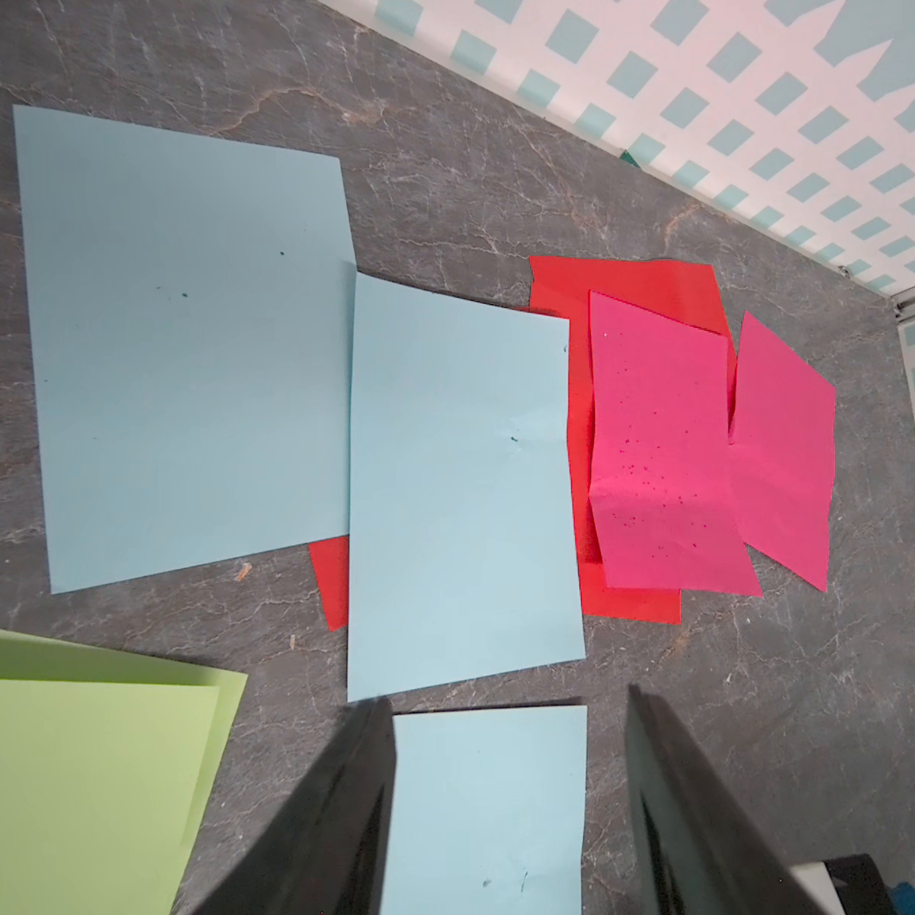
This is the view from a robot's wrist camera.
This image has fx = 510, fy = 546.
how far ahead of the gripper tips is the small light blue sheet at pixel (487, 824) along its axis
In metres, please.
0.095 m.
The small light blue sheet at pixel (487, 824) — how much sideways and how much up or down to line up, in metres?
Left by 0.008 m, down by 0.205 m.
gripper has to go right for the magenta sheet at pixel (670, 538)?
Yes.
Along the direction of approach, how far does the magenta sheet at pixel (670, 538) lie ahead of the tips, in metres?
0.236 m.
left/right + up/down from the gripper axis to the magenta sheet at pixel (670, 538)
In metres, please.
Right by 0.121 m, down by 0.133 m.
